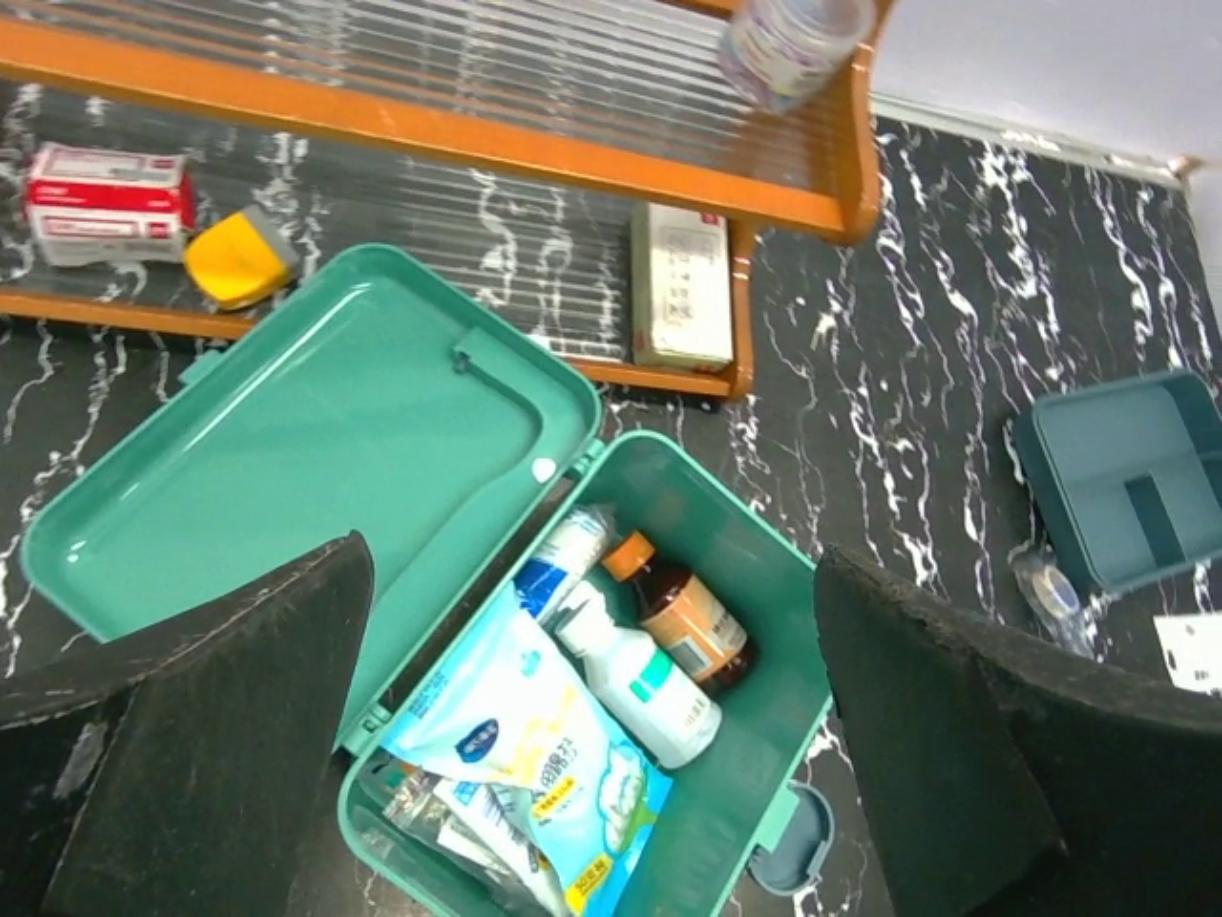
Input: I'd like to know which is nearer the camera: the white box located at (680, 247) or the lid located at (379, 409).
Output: Closer: the lid
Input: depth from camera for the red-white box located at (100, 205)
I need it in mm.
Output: It's about 385 mm away.
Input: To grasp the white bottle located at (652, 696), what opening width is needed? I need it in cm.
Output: Best guess: 4.1 cm.
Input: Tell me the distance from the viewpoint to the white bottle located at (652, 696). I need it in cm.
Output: About 39.8 cm.
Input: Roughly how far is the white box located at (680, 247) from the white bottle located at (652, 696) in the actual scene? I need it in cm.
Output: They're about 27.8 cm apart.
